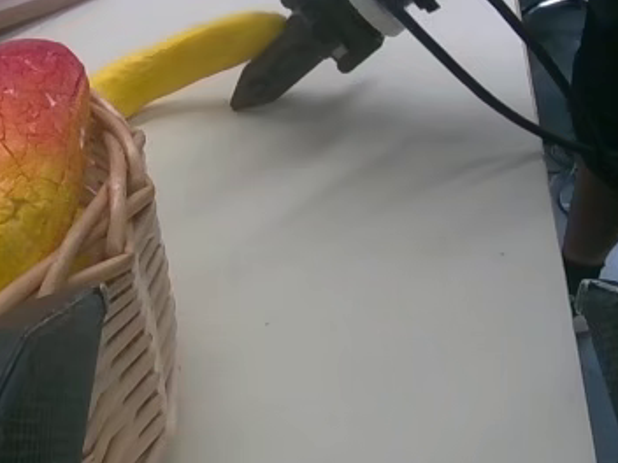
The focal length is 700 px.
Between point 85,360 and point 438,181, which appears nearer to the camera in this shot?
point 85,360

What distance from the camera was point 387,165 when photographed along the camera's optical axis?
0.382 meters

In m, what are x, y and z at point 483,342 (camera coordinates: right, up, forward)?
(0.068, -0.044, 0.275)

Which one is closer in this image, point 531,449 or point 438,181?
point 531,449

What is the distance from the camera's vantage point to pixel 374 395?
0.827 ft

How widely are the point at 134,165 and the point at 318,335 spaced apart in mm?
123

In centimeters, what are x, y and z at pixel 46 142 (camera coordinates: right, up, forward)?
(-6.8, 2.3, 17.5)

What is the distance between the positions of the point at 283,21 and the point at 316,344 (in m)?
0.241

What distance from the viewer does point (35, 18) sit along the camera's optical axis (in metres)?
0.596

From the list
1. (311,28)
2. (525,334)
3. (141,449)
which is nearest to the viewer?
(141,449)

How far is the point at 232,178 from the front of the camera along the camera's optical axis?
0.376 metres

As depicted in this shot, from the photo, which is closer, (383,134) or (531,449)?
(531,449)

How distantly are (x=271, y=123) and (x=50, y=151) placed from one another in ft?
0.833

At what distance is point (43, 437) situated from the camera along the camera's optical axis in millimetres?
73

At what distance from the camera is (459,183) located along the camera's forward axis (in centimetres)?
36.7

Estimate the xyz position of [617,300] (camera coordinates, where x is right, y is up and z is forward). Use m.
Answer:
(0.041, -0.009, 0.095)

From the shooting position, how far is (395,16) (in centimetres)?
37.7

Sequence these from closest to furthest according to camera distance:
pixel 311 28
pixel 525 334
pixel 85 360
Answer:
pixel 85 360 → pixel 525 334 → pixel 311 28

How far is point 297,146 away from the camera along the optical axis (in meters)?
0.399

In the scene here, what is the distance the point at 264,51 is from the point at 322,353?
8.86 inches

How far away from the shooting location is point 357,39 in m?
0.404

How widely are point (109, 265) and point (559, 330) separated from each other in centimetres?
19.2

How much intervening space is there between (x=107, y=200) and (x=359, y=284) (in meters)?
0.155
